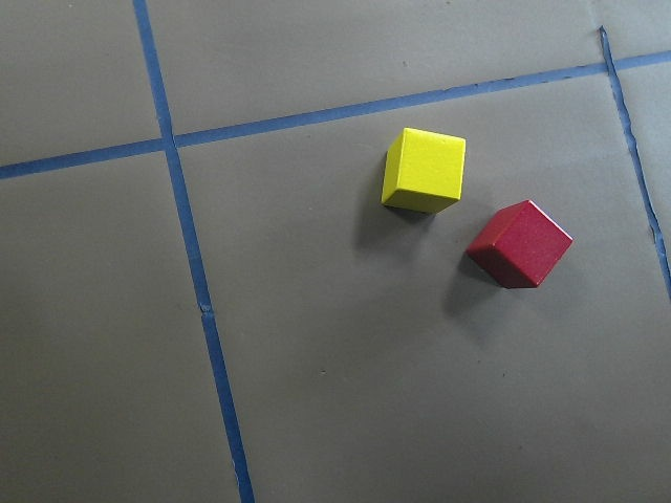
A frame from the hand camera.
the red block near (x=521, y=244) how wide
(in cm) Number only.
6.6

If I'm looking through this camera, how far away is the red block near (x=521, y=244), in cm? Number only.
36.6

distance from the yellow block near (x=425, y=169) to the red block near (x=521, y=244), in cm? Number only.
9.2

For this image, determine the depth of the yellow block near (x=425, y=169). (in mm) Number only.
361

